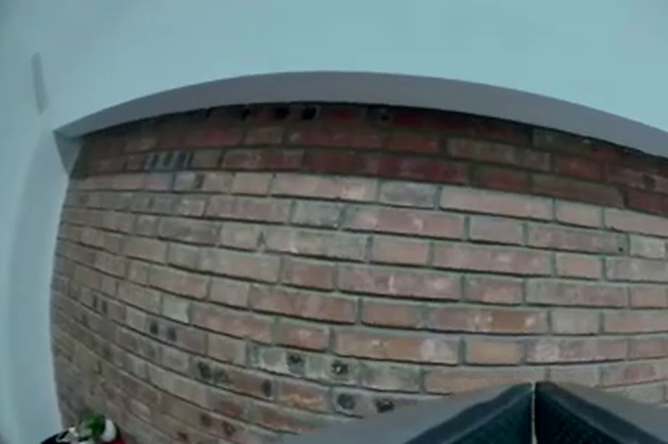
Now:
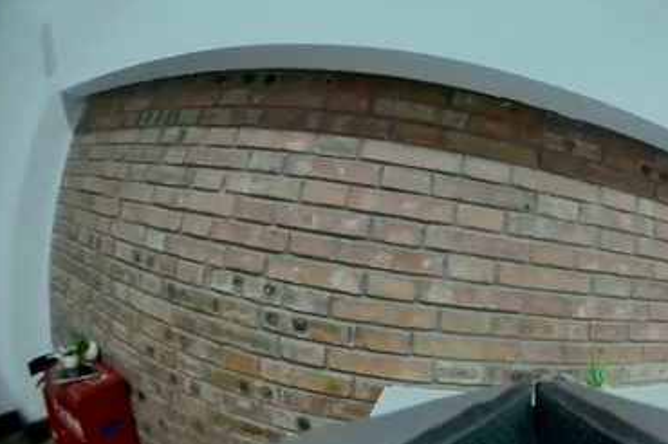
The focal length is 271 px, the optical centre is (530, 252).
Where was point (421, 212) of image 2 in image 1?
[518, 265]
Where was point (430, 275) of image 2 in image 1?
[535, 333]
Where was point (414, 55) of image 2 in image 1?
[506, 89]
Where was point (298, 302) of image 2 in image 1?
[380, 379]
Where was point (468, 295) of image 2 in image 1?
[575, 349]
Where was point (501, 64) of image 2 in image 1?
[598, 101]
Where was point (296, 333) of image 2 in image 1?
[382, 416]
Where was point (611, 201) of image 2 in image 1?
out of view
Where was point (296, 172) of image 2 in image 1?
[359, 226]
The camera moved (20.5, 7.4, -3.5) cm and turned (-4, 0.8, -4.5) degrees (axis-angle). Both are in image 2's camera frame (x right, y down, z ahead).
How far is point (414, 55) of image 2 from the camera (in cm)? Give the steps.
In image 1: (506, 89)
Lens distortion: too large to triangulate
Estimated depth ≈ 44.4 cm
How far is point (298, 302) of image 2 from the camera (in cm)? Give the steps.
In image 1: (380, 379)
Lens distortion: too large to triangulate
Estimated depth ≈ 47.4 cm
